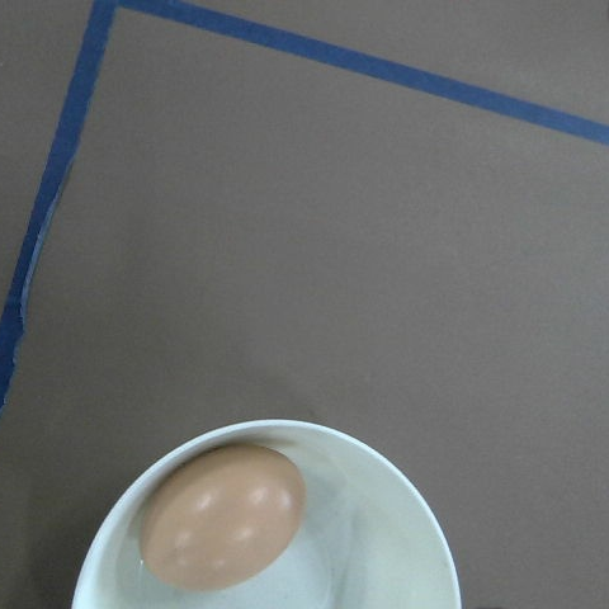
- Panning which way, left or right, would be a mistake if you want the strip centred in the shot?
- Left
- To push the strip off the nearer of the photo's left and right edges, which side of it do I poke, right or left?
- Left
